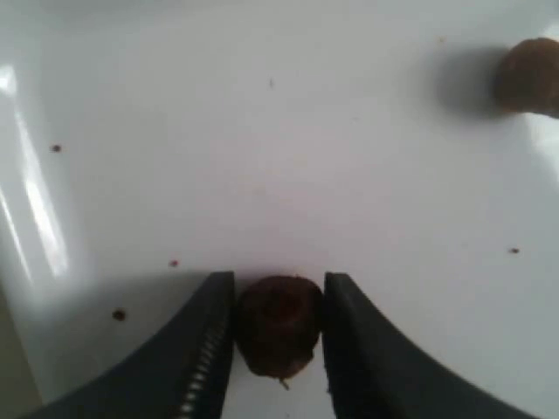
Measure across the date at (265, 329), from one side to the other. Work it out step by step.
Actual size ≈ 2.2 cm
Edge pixels: (234, 328), (319, 333)
Size in pixels = sqrt((319 - 234)^2 + (333 - 328)^2) = 85 px
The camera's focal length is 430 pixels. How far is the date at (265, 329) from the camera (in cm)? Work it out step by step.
Distance = focal length * actual size / size in pixels = 430 * 2.2 / 85 = 11.1 cm
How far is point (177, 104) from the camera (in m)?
0.114
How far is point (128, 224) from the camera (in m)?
0.116
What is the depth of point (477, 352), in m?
0.142
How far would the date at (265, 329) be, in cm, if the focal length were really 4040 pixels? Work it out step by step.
Distance = focal length * actual size / size in pixels = 4040 * 2.2 / 85 = 104.6 cm
